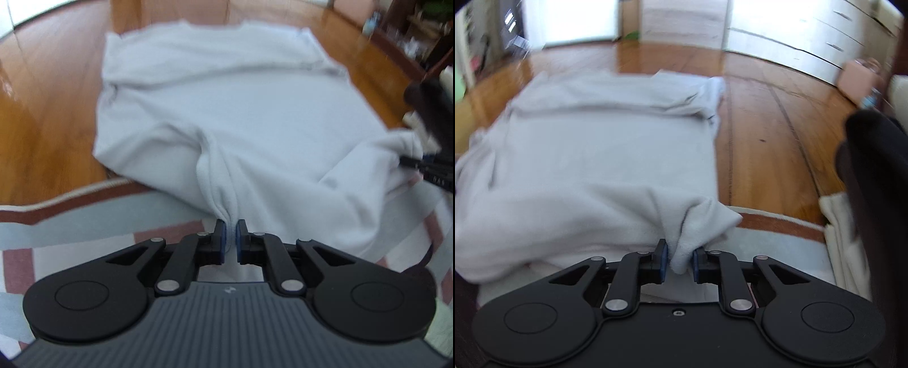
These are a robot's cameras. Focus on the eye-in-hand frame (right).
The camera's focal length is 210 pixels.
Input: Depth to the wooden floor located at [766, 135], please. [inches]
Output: Approx. 12.3 inches.
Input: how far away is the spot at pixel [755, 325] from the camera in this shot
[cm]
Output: Approx. 4.8 centimetres.
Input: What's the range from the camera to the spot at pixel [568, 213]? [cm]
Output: Approx. 14.0 centimetres.
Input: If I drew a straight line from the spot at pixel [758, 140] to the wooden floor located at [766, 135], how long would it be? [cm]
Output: Approx. 2.6 centimetres.
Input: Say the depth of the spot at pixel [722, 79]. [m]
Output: Approx. 0.479 metres.
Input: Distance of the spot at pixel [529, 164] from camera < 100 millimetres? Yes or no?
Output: No.
